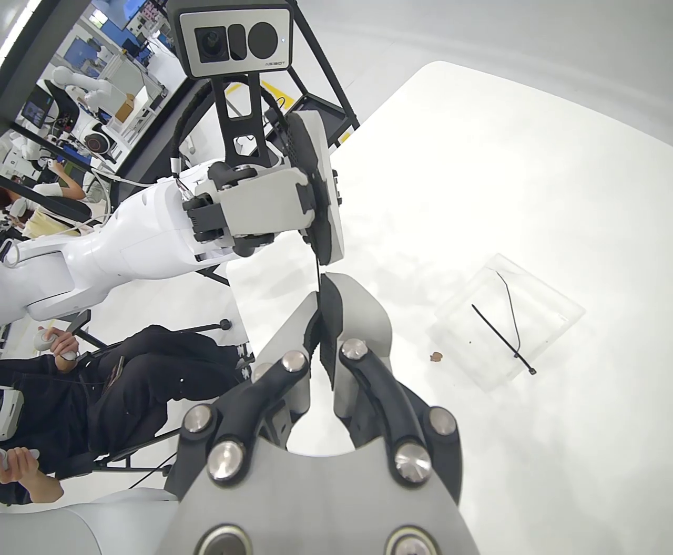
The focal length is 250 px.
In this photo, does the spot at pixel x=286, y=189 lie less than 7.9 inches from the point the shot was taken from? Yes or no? Yes.
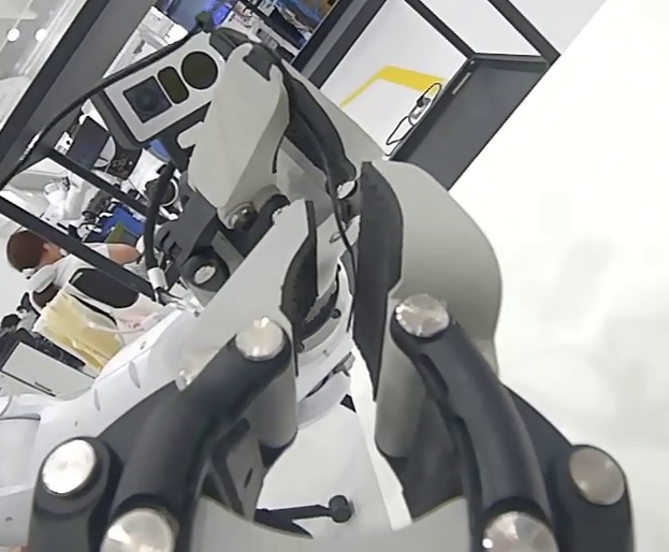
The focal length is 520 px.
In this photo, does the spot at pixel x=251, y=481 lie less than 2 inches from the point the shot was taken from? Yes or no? No.
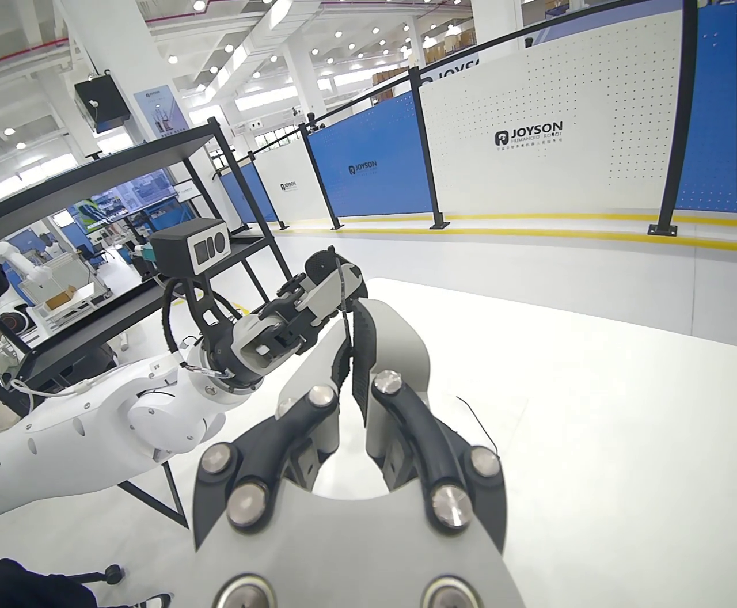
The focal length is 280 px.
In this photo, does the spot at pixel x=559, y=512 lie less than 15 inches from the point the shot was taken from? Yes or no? Yes.
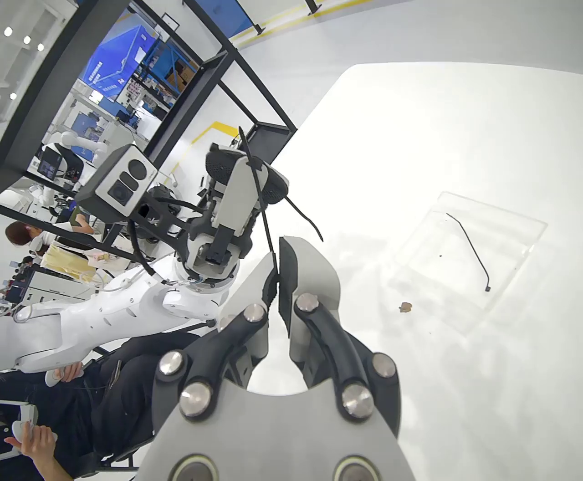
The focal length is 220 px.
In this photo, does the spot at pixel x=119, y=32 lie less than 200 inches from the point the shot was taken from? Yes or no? Yes.
